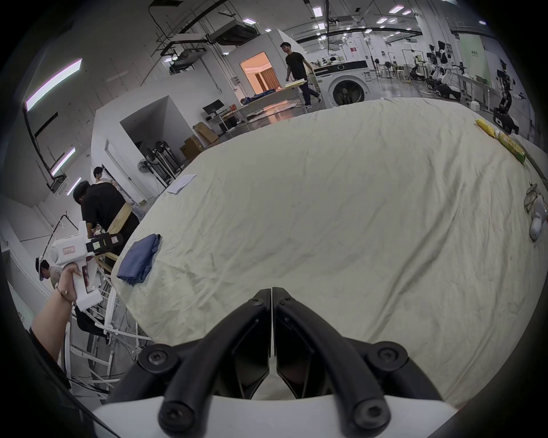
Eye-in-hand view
<question>Can you tell how far point column 370, row 253 is from the camera (cm)? Tell me briefly.</question>
<answer>It's roughly 20.1 cm from the lens.</answer>
<question>Pick the farther one: point column 209, row 167 or point column 314, row 183. Tell me briefly.</question>
<answer>My answer is point column 209, row 167.</answer>
<question>At what distance from the camera does point column 200, row 318 appear (cm)? Tell me briefly.</question>
<answer>That's 23.6 cm.</answer>
<question>Which one is deeper in the image, point column 141, row 170 or point column 200, row 270? Tell me briefly.</question>
<answer>I think point column 141, row 170.</answer>
<question>How far away does point column 154, row 129 sit from the point where this was shot (cm)? Tell me briefly.</question>
<answer>Looks like 445.8 cm.</answer>
<question>Please determine how far apart point column 209, row 167 and point column 141, row 170 are. Answer in cm. Tell me briefly.</question>
<answer>The distance is about 396.9 cm.</answer>
